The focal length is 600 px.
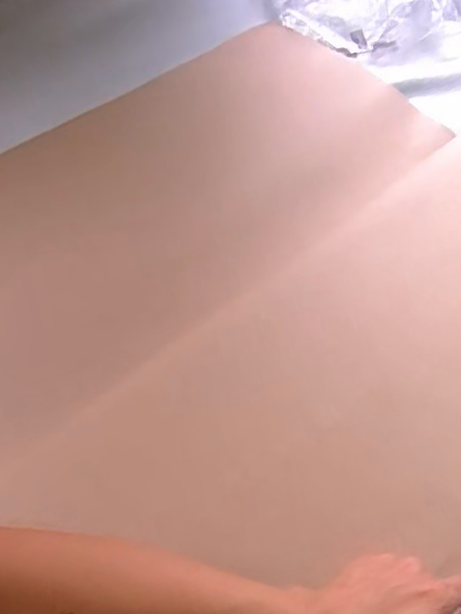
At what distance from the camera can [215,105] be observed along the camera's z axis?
2.452ft

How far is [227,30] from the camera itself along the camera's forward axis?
87.4 cm

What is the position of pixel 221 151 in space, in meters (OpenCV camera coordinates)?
(-0.006, -0.182, 0.708)

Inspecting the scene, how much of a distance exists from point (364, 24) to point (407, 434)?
0.62m

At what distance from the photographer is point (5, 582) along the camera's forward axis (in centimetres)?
30.6

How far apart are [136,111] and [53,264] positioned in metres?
0.24

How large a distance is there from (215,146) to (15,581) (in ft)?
1.73

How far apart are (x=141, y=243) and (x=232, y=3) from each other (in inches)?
18.31

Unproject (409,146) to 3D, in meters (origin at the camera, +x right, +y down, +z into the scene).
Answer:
(0.218, -0.192, 0.696)

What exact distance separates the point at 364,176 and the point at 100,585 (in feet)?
1.65

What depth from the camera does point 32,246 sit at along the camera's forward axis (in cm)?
63.6

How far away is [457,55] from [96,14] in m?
0.51

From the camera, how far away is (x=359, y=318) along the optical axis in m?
0.52

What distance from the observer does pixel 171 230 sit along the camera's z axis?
642 millimetres

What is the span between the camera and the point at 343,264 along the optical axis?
56.4cm

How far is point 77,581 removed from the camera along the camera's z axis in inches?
12.32

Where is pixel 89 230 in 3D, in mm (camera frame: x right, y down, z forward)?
(-143, -80, 656)

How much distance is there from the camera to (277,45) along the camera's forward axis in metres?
0.82
